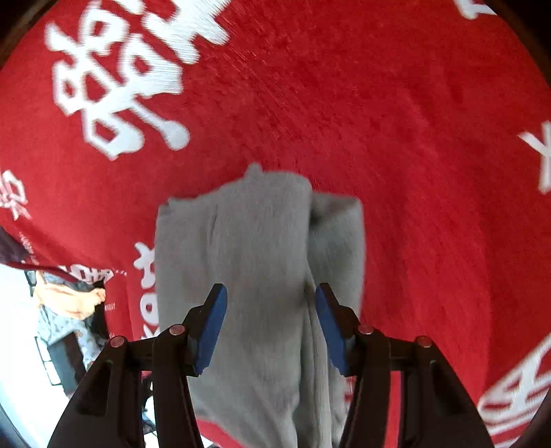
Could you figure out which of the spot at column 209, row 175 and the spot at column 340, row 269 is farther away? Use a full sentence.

Of the spot at column 209, row 175 and the spot at column 340, row 269, the more distant from the viewpoint is the spot at column 209, row 175.

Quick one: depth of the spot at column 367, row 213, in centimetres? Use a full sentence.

The spot at column 367, row 213 has a depth from the camera of 15 cm.

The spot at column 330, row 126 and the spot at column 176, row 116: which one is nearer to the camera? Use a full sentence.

Between the spot at column 330, row 126 and the spot at column 176, row 116, the lens is nearest to the spot at column 176, row 116.

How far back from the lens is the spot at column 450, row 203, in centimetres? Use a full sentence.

Seen from the camera, the spot at column 450, row 203 lies at a depth of 12 cm.

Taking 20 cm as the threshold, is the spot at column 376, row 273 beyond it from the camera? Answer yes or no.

no

